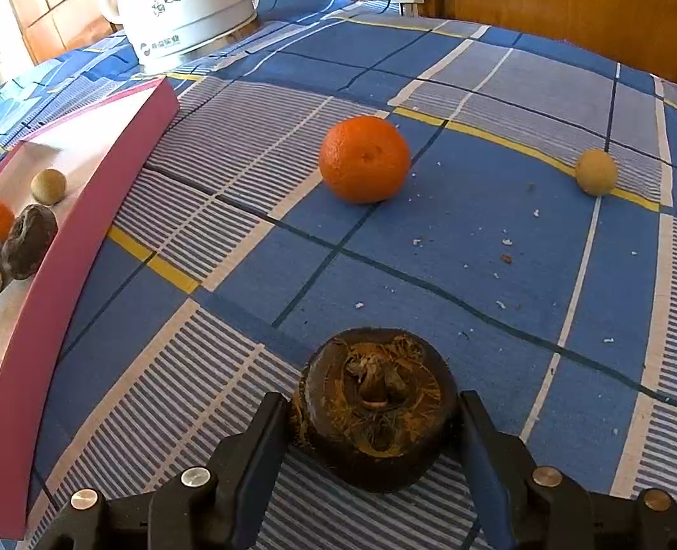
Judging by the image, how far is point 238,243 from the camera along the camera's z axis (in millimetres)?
172

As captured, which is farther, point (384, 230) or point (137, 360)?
point (384, 230)

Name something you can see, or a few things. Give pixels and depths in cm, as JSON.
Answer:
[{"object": "tray", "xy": [77, 266], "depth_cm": 16.3}, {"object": "cloth", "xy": [505, 245], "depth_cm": 15.4}, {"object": "small tan ball", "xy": [595, 174], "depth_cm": 15.7}, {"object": "dark brown mangosteen", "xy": [374, 405], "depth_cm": 9.7}]

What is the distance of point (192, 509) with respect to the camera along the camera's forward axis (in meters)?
0.065

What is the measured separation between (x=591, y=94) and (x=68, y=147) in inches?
16.99

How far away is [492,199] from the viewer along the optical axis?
0.171 m

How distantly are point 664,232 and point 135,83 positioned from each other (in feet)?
1.571

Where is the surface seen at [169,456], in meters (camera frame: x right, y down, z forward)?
(-0.059, 0.061, 0.115)

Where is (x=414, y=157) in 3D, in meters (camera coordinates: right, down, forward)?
(0.039, -0.062, 0.196)

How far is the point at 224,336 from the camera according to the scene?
5.66 inches

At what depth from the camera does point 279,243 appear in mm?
169

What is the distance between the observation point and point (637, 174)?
0.557 ft

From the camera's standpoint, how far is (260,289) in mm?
155

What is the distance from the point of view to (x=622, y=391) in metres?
0.107

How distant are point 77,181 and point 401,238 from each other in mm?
235

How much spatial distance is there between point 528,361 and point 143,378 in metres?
0.142

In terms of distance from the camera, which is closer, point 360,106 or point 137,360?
point 137,360

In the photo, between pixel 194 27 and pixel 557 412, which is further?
pixel 194 27
